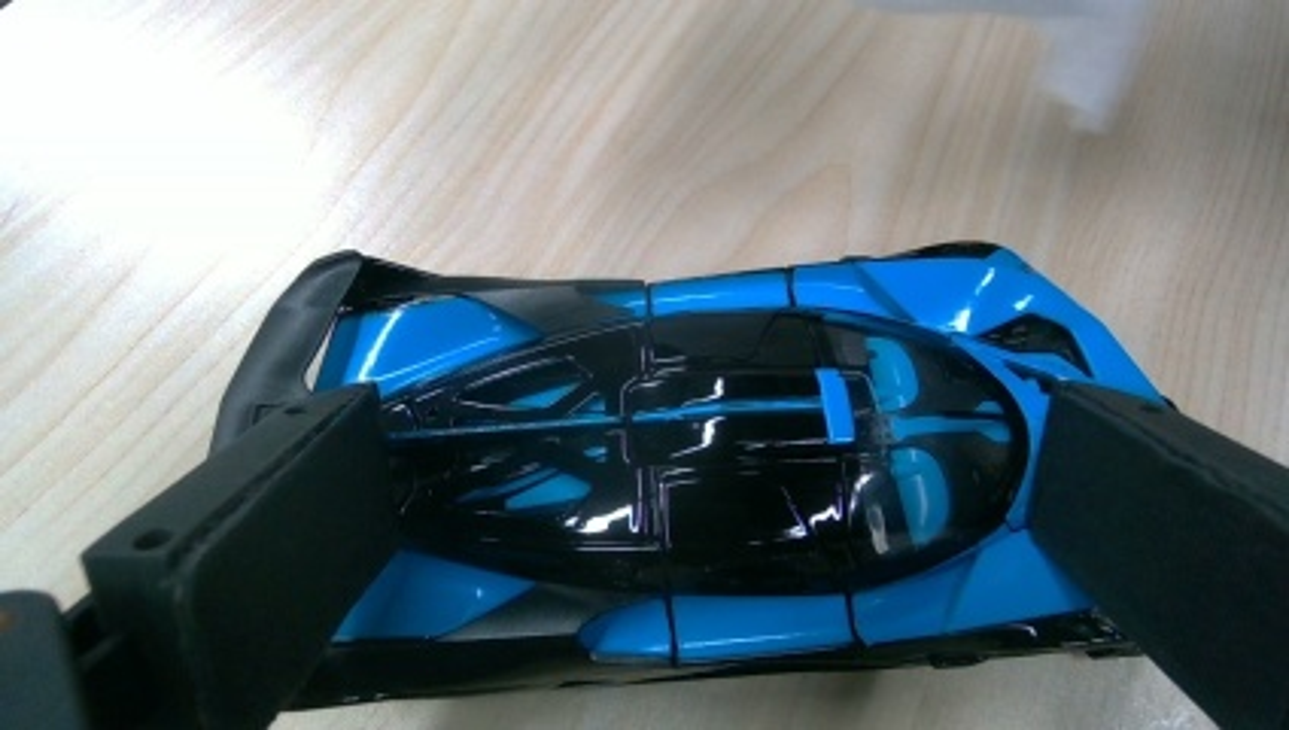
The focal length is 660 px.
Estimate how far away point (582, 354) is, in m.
0.09
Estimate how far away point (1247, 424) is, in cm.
12.5
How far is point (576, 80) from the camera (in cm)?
17.7
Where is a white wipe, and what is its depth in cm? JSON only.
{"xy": [1092, 28], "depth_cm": 17.9}
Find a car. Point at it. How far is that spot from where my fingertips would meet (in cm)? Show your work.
Where the fingertips would meet: at (701, 409), depth ≈ 11.4 cm
Car: at (712, 460), depth ≈ 8.4 cm
Ahead = object depth - fingertip depth = 8.4 - 11.4 = -3.0 cm
Right of the fingertips ≈ -0.1 cm
Down from the fingertips ≈ 0.5 cm
Straight-line distance = √(ahead² + right² + down²) = √((-3.0)² + (-0.1)² + 0.5²) = 3.0 cm
